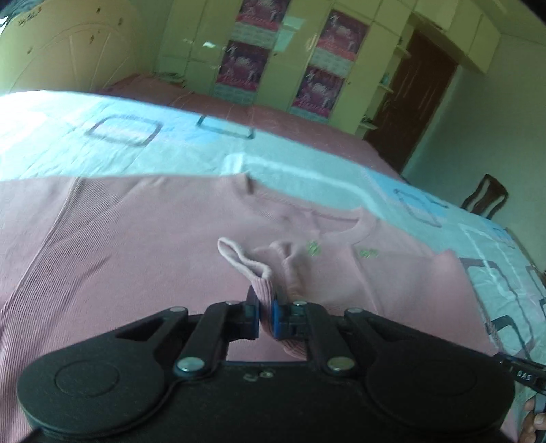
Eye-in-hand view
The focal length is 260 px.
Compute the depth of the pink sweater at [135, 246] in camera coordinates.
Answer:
roughly 0.180 meters
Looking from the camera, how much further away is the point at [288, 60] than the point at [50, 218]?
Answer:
roughly 1.782 meters
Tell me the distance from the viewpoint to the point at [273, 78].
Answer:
roughly 2.048 meters
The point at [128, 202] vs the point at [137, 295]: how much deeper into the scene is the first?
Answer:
roughly 0.062 meters
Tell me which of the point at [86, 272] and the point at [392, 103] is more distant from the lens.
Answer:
the point at [392, 103]
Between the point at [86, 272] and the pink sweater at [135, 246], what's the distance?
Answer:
roughly 0.047 meters
